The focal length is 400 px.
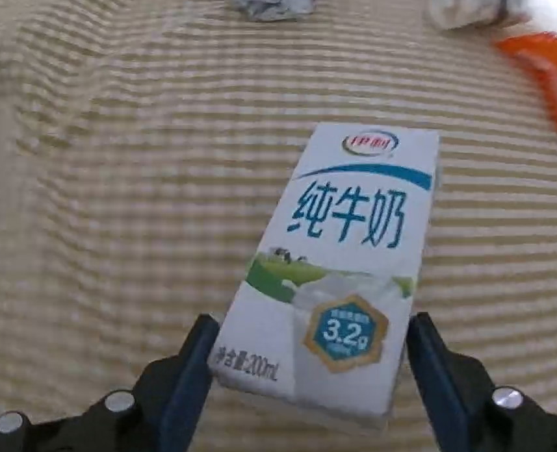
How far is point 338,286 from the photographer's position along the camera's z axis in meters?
0.111

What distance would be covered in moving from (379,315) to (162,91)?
6.81 inches

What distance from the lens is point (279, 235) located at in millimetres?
127

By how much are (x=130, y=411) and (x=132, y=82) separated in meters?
0.191

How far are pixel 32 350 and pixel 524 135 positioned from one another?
0.948 ft

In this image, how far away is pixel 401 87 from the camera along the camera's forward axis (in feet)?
0.720

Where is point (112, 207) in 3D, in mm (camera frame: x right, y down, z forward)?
(-79, -9, 178)

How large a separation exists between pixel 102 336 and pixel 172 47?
174 millimetres

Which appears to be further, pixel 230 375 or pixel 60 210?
pixel 60 210

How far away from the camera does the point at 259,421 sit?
140mm

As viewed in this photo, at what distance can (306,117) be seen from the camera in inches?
8.07

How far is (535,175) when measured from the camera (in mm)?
197

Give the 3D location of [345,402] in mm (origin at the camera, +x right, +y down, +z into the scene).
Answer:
(16, 44, 92)

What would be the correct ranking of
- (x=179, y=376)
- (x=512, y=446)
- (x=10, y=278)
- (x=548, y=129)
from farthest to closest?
1. (x=548, y=129)
2. (x=10, y=278)
3. (x=179, y=376)
4. (x=512, y=446)

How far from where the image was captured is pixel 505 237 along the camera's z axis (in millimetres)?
179

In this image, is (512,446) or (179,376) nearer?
(512,446)

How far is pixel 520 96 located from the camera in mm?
226

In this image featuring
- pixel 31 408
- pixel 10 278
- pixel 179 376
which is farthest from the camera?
pixel 10 278

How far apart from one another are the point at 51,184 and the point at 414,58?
226 mm

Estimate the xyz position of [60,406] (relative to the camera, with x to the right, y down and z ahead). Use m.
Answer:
(-0.091, 0.073, 0.134)

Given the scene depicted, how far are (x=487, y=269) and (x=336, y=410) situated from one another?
0.118 m

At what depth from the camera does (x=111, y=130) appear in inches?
7.78

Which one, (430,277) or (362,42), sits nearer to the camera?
(430,277)
